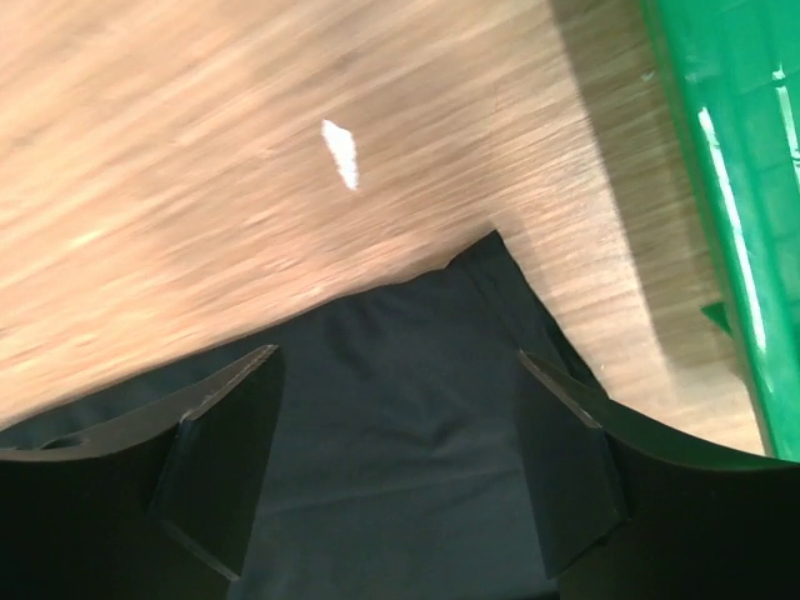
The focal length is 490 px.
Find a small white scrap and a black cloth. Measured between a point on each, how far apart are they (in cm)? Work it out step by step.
Small white scrap: pixel (340, 140), depth: about 20.0 cm
Black cloth: pixel (395, 493), depth: about 25.1 cm
Gap across the image: about 16.6 cm
Depth gap = 25.1 - 20.0 = 5.1 cm
Straight-line distance = sqrt(gap across the image^2 + depth gap^2) = sqrt(16.6^2 + 5.1^2) = 17.4 cm
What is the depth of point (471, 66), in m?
0.182
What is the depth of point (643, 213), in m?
0.188
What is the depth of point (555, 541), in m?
0.104
